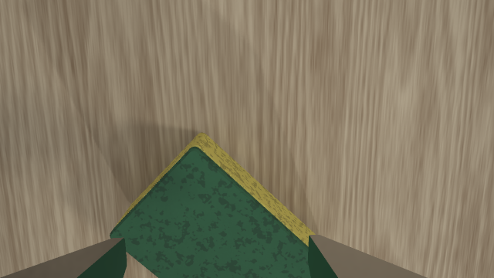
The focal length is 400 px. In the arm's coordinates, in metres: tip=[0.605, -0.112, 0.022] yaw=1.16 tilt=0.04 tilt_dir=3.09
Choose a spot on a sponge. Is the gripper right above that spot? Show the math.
Sponge: pixel (213, 222)
Going straight down, the gripper lands at: (224, 200)
Gap right in the image ≈ -0.006 m
Gap up in the image ≈ -0.011 m
Image right, in the arm's axes = (cos(yaw), sin(yaw)) = (cos(1.16), sin(1.16)) = (0.399, 0.917)
Image up, in the arm's axes = (-sin(yaw), cos(yaw)) = (-0.917, 0.399)
Move = gap right × image right + gap up × image up = -0.006 × (0.399, 0.917) + (-0.011) × (-0.917, 0.399) = (0.008, -0.010) m
New position = tip + move = (0.605, -0.112) + (0.008, -0.010) = (0.613, -0.122) m
Distance to move = √(0.008² + (-0.010)²) = 0.013 m
Lined up (within 0.02 m)? 0.013 < 0.02, so yes
